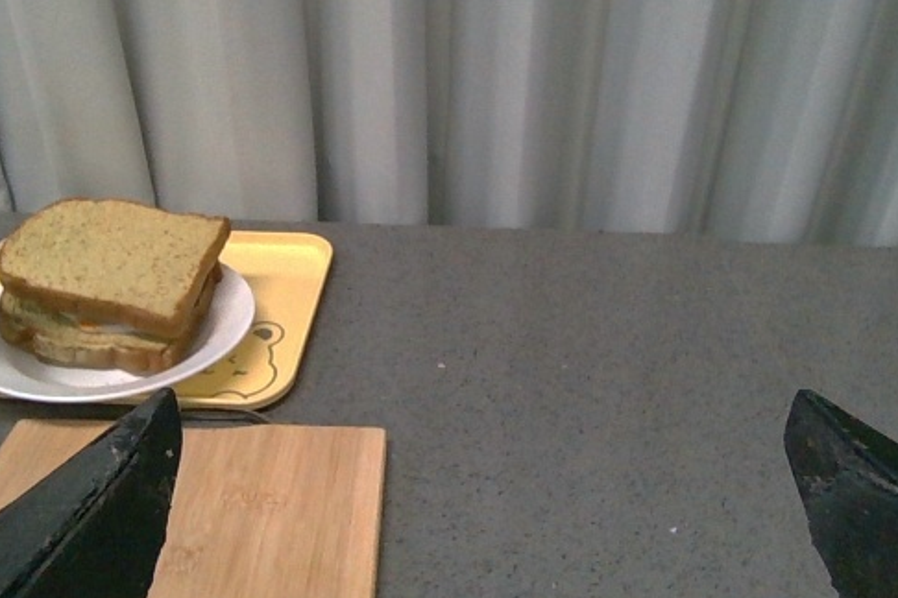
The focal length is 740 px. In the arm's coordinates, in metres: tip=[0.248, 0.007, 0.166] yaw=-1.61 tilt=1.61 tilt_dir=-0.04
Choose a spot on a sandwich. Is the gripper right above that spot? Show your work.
Sandwich: pixel (108, 281)
Spot straight below the gripper: below the picture
Error right in the picture ≈ -0.217 m
Error up in the picture ≈ 0.348 m
Picture right, in the arm's axes = (cos(yaw), sin(yaw)) = (cos(-1.61), sin(-1.61)) = (-0.039, -0.999)
Picture up, in the arm's axes = (-sin(yaw), cos(yaw)) = (0.999, -0.039)
Move = error right × picture right + error up × picture up = -0.217 × (-0.039, -0.999) + 0.348 × (0.999, -0.039) = (0.356, 0.203) m
New position = tip + move = (0.248, 0.007) + (0.356, 0.203) = (0.604, 0.210) m
Length of the move = √(0.356² + 0.203²) = 0.410 m
Lined up (within 0.02 m)? 0.410 ≥ 0.02, so no
